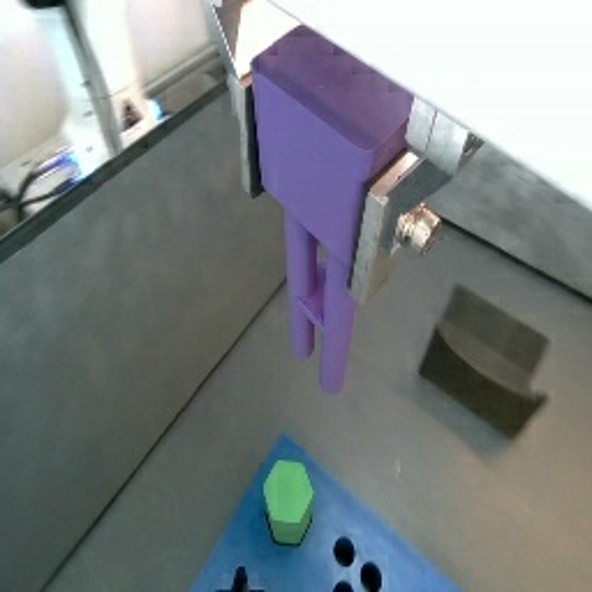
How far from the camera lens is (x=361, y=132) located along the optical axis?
110mm

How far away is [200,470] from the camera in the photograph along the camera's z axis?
1.327 ft

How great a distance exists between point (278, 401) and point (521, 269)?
40.2 cm

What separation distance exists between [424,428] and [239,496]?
221 millimetres

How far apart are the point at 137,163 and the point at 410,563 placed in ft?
1.38

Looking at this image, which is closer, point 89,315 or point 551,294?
point 89,315

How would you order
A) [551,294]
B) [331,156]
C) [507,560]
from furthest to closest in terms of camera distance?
[551,294] → [507,560] → [331,156]

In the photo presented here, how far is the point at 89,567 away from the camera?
1.176 ft

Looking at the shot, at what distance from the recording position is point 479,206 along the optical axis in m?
0.57

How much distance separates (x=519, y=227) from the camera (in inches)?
21.47

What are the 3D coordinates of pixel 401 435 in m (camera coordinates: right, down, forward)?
(0.131, 0.120, 0.422)

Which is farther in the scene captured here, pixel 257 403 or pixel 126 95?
pixel 126 95

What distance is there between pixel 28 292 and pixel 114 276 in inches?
3.11

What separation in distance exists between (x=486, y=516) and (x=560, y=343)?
0.23 metres

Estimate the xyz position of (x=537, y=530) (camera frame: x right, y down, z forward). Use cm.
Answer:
(25.6, 17.9, 36.9)

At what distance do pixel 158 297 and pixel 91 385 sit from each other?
0.328 feet

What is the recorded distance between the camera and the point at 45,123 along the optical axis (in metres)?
0.75

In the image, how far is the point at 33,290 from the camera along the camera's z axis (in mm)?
354

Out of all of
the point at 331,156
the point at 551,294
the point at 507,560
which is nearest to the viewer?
the point at 331,156

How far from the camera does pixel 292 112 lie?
11.9 cm

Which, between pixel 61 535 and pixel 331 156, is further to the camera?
pixel 61 535

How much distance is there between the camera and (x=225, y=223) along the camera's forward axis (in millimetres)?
481

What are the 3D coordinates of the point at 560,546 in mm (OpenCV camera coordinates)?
(273, 187, 361)
